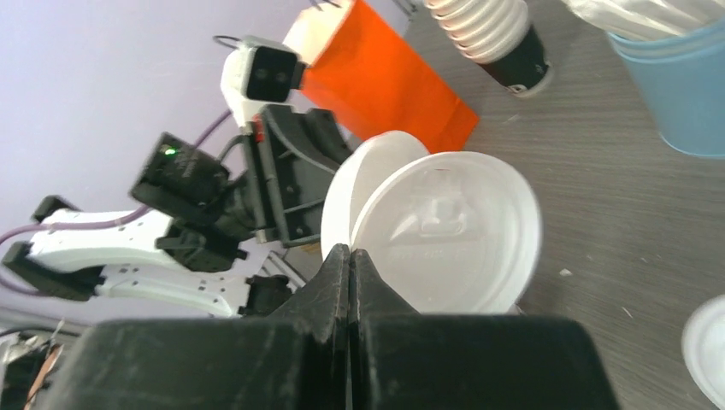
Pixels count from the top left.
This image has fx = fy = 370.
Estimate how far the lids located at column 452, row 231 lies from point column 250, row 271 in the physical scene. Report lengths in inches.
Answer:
Point column 250, row 271 and the lids located at column 452, row 231 sit about 32.2 inches from each other.
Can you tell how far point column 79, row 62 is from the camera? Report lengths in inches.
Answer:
Point column 79, row 62 sits 25.4 inches from the camera.
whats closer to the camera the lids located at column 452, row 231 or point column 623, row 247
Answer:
Comparing how far the lids located at column 452, row 231 and point column 623, row 247 are from the camera, the nearer is the lids located at column 452, row 231.
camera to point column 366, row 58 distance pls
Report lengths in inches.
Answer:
From where the picture was taken, point column 366, row 58 is about 17.9 inches away.
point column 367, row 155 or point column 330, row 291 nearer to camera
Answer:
In the depth comparison of point column 367, row 155 and point column 330, row 291, the closer one is point column 330, row 291.
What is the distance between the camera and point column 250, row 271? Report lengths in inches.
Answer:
In camera coordinates, point column 250, row 271 has a depth of 35.9 inches.
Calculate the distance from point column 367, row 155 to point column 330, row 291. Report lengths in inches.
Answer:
In the real scene, point column 367, row 155 and point column 330, row 291 are separated by 3.5 inches, point to point.
